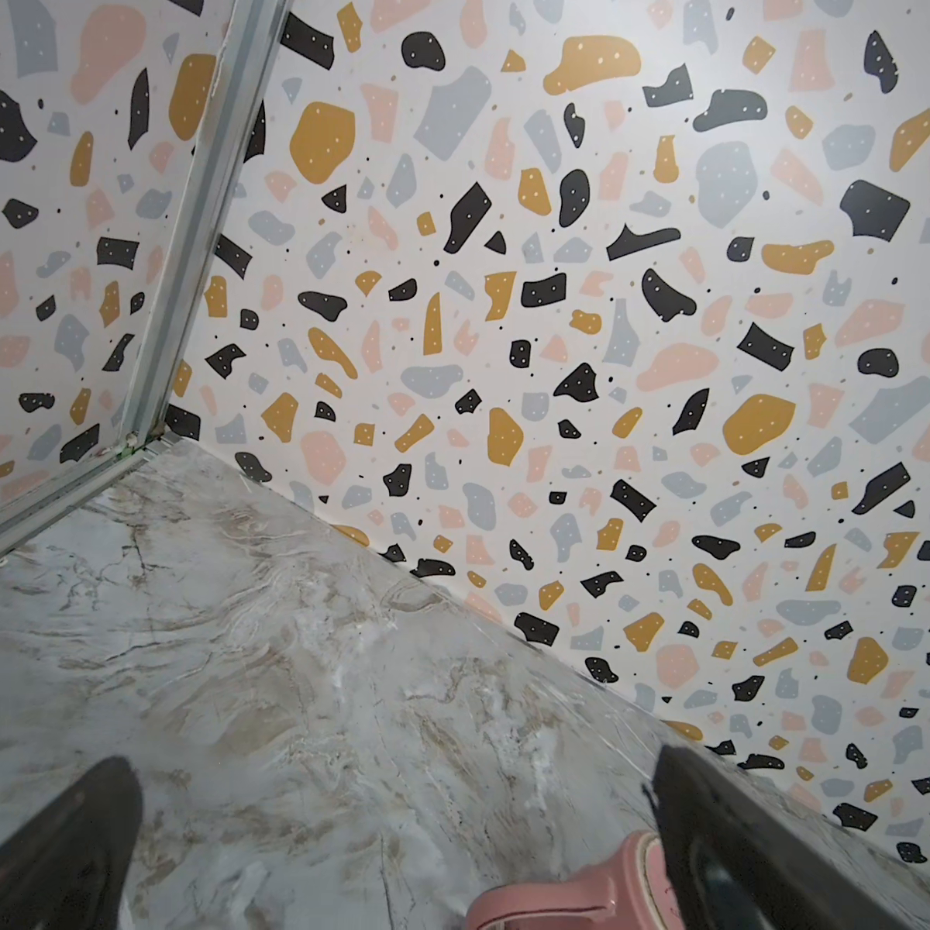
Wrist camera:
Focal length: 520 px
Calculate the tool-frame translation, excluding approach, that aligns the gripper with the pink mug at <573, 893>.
9.9 cm right and 23.1 cm down
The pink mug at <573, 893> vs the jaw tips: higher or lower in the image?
lower
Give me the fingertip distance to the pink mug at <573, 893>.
27.1 cm
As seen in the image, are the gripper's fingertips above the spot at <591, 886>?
yes
